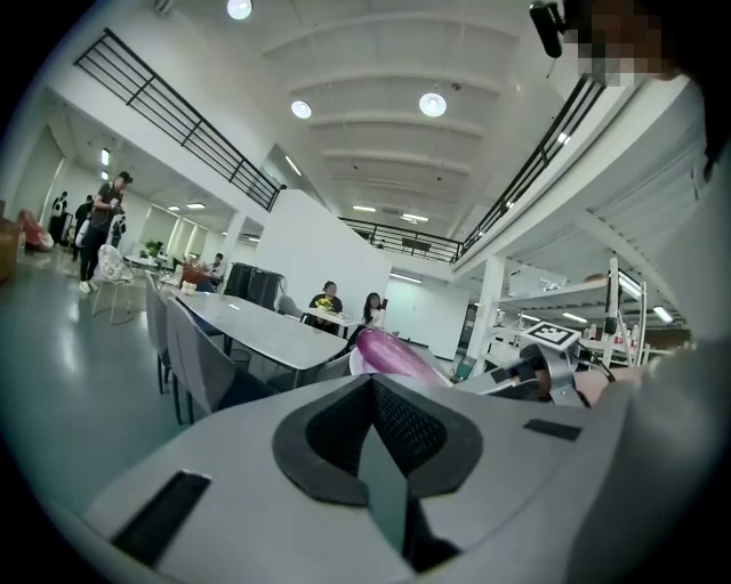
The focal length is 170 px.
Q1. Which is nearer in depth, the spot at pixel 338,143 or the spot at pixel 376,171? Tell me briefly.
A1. The spot at pixel 338,143 is nearer the lens.

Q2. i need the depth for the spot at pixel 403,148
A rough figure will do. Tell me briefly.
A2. About 459 centimeters.

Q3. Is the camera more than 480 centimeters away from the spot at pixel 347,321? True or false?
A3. false

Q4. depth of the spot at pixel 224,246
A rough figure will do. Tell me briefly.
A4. Its depth is about 342 centimeters.

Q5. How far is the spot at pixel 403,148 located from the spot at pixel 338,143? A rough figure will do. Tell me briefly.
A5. It comes to 225 centimeters.

